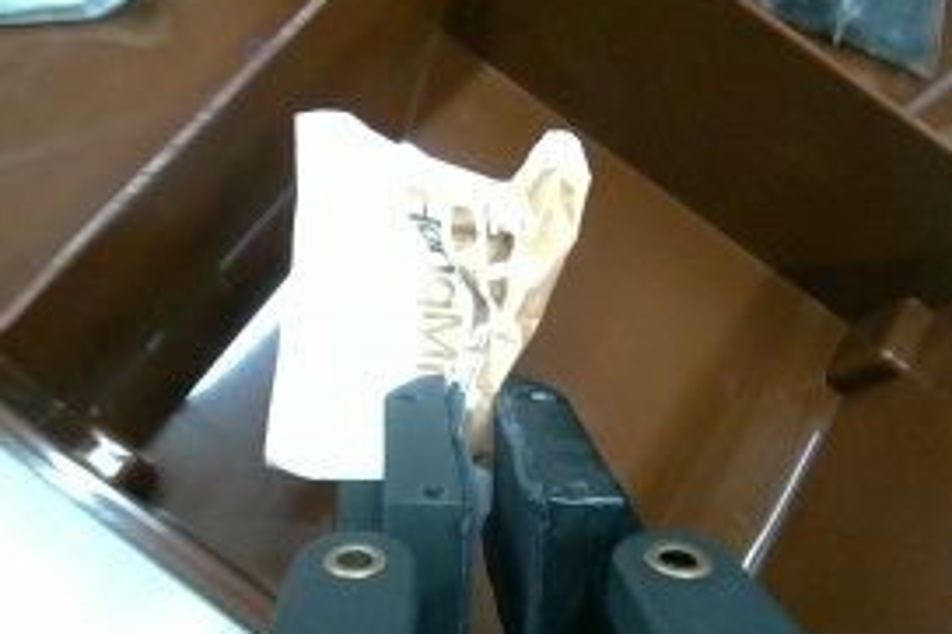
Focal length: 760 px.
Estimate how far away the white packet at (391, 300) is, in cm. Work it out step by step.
Physical size ≈ 3.4 cm
Opposite edges: (287, 291), (542, 314)
Apparent size = √((542 - 287)² + (314 - 291)²) = 256 px
Distance from the camera = focal length · physical size / apparent size = 760 · 3.4 / 256 = 10.1 cm
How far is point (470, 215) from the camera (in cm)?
10.8
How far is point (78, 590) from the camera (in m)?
0.135
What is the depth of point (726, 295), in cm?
16.7
